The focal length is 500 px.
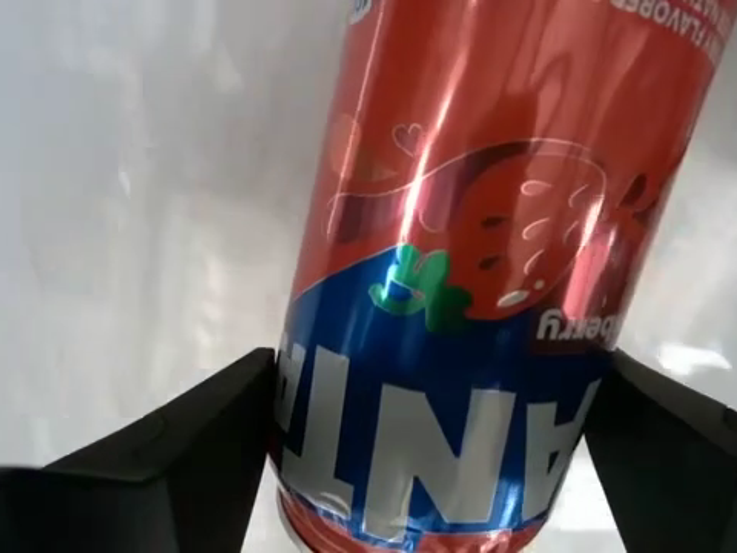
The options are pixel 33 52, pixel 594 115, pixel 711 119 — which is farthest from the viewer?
pixel 711 119

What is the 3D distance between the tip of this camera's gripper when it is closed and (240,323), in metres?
0.079

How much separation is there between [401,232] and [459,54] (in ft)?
0.079

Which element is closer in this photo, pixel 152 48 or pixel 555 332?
pixel 555 332

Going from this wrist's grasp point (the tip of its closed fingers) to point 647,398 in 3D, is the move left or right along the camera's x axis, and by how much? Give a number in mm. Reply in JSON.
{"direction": "right", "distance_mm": 33}

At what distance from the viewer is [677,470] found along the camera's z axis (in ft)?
0.221

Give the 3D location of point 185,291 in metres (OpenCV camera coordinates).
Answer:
(-0.059, 0.005, 0.160)

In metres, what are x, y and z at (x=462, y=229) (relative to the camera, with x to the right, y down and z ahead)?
(0.013, -0.006, 0.067)

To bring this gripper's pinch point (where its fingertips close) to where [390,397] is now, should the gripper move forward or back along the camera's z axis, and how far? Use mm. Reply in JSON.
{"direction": "back", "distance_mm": 37}

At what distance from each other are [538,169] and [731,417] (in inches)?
1.77

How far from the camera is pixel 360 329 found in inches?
2.89

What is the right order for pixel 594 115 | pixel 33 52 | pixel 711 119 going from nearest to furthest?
1. pixel 594 115
2. pixel 33 52
3. pixel 711 119

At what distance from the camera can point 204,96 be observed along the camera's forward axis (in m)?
0.134

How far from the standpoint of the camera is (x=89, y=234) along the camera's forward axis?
14.7 centimetres

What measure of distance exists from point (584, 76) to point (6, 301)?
170 millimetres

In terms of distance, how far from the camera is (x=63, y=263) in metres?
0.150

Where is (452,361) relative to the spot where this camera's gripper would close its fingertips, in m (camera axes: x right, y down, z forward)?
(0.002, -0.008, -0.039)

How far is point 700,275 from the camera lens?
18.3 centimetres

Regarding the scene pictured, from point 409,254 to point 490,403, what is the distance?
0.025m

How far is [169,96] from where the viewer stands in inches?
5.22

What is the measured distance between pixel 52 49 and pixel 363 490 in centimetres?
12.9

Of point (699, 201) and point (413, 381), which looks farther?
point (699, 201)

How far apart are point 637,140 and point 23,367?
18.7cm

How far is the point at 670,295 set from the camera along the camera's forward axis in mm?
186

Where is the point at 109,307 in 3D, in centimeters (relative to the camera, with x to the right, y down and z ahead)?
(-8.3, 1.0, 15.9)

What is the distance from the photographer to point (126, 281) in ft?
0.510
